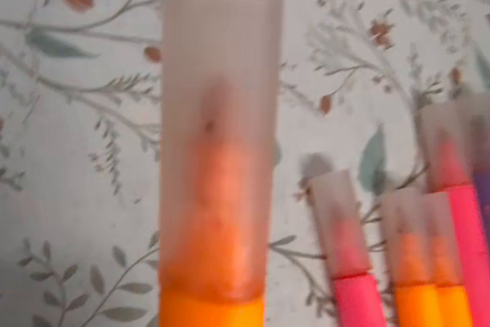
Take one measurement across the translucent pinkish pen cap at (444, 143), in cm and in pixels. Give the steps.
Real span: about 3.4 cm
Edge pixels: (439, 104), (450, 187)
Apparent span = sqrt((450 - 439)^2 + (187 - 104)^2) = 84 px
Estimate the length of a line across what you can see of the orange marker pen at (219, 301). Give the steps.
Real span: about 1.5 cm
Edge pixels: (160, 301), (263, 302)
Apparent span = sqrt((263 - 160)^2 + (302 - 301)^2) = 103 px
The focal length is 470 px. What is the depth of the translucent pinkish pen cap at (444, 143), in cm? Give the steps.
Depth = focal length * real span / apparent span = 470 * 3.4 / 84 = 19.0 cm
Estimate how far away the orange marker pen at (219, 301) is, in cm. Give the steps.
Depth = focal length * real span / apparent span = 470 * 1.5 / 103 = 6.8 cm
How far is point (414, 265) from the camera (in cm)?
18.0
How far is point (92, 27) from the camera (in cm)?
15.8
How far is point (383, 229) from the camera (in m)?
0.191
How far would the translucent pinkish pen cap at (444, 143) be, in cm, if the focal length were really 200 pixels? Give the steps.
Depth = focal length * real span / apparent span = 200 * 3.4 / 84 = 8.1 cm
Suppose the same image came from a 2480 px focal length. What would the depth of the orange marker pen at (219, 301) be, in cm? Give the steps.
Depth = focal length * real span / apparent span = 2480 * 1.5 / 103 = 36.1 cm
